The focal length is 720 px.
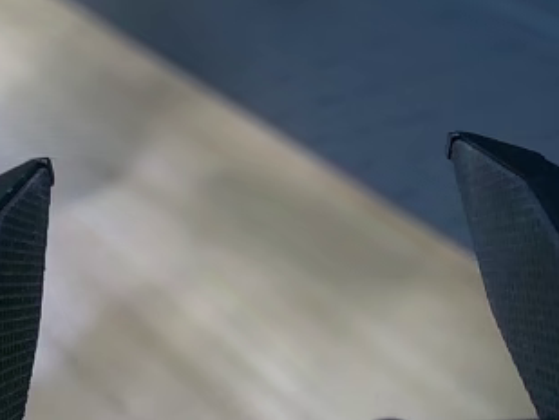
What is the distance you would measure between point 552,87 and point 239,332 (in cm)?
14.7

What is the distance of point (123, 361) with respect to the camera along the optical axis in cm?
27.7

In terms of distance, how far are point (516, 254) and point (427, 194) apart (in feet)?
0.637

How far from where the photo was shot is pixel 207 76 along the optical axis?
345 mm

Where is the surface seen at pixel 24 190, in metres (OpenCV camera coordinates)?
(-0.040, -0.003, 0.110)

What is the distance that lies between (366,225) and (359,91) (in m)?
0.064

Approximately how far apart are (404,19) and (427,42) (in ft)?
0.038

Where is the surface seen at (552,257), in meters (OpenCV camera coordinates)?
(0.035, 0.006, 0.096)

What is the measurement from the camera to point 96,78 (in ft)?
1.178

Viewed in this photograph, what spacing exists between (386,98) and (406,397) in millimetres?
113

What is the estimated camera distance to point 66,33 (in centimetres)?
37.6

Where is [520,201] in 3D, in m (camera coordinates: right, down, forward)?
(0.035, -0.001, 0.107)

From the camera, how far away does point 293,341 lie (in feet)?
0.952

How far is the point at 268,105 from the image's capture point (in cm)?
32.9

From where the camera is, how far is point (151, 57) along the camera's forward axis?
0.368m

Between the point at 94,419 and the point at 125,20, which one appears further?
the point at 125,20

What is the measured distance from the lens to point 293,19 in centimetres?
28.3

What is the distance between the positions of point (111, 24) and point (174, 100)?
0.199ft

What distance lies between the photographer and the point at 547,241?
9.7 cm

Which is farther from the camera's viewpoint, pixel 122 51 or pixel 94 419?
pixel 122 51
